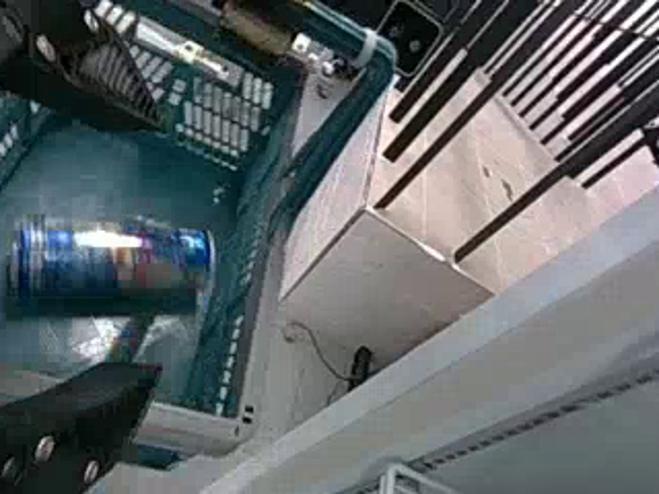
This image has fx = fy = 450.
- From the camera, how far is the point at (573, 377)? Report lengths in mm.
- The point at (573, 377) sits about 322 mm away.
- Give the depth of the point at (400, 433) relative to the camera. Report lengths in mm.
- Approximately 411 mm.
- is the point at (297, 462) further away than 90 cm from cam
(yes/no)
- No
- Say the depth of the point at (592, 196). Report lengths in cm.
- 247.1 cm, roughly.
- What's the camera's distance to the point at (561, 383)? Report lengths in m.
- That's 0.329 m.
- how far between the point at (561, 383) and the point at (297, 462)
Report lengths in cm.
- Straight line: 29.4 cm.
